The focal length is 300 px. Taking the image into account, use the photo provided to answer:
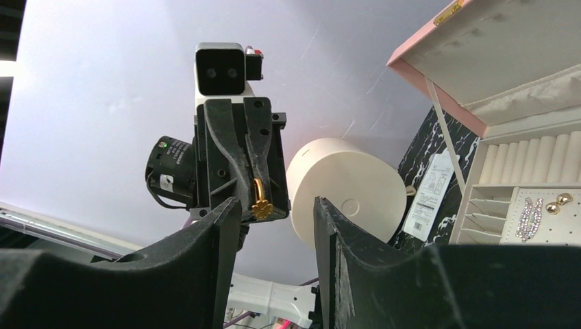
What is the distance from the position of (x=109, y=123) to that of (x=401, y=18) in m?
0.766

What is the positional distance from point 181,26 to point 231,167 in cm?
61.1

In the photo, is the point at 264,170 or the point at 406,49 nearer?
the point at 264,170

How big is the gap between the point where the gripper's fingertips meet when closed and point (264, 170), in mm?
32

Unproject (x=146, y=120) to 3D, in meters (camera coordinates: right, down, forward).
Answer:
(-0.370, -0.121, 0.755)

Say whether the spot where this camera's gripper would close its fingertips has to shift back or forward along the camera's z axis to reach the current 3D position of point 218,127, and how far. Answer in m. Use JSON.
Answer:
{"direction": "forward", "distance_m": 0.077}

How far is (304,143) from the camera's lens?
2.568 ft

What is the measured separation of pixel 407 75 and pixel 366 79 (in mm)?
373

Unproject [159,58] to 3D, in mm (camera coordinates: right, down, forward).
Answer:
(-315, -262, 710)

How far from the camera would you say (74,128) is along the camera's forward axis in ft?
2.485

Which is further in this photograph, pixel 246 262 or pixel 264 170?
pixel 246 262

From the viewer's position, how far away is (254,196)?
16.0 centimetres

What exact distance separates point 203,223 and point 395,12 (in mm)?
751

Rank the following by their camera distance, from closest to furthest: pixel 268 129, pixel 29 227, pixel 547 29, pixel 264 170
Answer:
1. pixel 264 170
2. pixel 268 129
3. pixel 547 29
4. pixel 29 227

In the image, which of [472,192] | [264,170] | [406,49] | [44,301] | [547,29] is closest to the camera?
[44,301]

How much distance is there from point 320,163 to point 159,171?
0.334 meters

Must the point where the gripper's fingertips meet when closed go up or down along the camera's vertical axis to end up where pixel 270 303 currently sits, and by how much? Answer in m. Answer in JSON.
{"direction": "down", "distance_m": 0.231}

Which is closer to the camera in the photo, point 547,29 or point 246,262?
point 547,29

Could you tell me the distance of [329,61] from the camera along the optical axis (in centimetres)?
72.1

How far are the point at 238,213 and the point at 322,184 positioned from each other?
1.495 feet

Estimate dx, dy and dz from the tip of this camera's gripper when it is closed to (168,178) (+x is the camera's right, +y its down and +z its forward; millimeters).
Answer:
(-116, -6, 150)

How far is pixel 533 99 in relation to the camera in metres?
0.314

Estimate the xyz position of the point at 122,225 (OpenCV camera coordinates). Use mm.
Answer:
(-483, 165, 845)

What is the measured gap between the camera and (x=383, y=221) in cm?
62.0

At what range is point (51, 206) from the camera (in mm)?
821

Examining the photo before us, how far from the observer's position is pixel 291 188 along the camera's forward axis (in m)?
0.617

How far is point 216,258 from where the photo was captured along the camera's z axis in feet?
0.317
